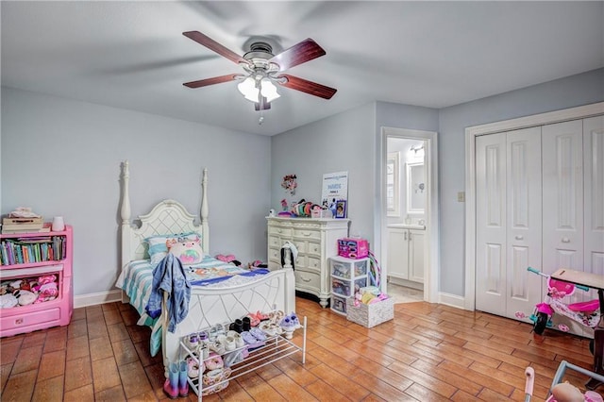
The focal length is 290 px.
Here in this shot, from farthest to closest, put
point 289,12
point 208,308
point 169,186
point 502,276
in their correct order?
point 169,186
point 502,276
point 208,308
point 289,12

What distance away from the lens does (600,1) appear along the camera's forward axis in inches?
70.8

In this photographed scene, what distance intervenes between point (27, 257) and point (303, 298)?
3.10 m

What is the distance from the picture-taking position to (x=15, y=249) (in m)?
2.83

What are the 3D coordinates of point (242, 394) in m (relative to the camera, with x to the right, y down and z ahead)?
(-0.40, 1.31, 1.94)

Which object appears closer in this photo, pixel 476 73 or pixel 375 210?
pixel 476 73

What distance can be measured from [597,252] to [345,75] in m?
2.93

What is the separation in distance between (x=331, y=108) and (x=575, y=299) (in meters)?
3.34

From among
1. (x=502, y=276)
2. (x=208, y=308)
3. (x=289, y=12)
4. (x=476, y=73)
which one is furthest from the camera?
(x=502, y=276)

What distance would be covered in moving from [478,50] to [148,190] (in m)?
4.12

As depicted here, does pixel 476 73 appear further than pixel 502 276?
No

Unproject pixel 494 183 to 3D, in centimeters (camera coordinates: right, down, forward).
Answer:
(227, -21, 337)

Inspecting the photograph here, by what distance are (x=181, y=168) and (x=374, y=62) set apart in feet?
10.1

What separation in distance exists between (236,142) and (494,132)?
370cm

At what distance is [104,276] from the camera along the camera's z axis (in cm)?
367

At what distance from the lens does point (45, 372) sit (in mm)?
2168

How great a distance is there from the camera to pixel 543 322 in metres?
2.85

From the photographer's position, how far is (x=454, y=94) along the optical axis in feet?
10.9

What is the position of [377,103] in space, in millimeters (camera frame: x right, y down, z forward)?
(919, -1197, 3516)

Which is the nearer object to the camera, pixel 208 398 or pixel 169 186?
pixel 208 398

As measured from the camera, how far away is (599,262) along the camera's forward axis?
2.71 meters

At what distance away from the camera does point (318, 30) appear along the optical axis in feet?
6.84

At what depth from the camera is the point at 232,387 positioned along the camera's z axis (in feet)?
6.63
